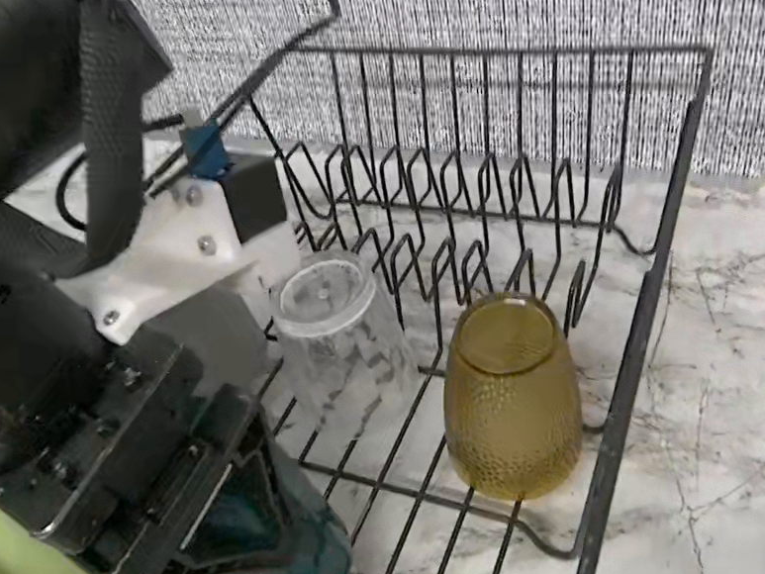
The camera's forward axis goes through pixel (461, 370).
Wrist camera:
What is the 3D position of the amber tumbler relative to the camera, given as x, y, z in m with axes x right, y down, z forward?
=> (0.031, 0.019, 0.301)
